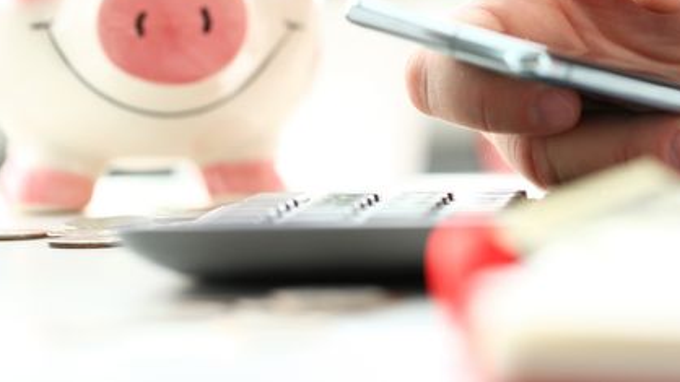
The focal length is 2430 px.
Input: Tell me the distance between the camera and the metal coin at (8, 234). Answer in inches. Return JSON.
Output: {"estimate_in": 29.6}
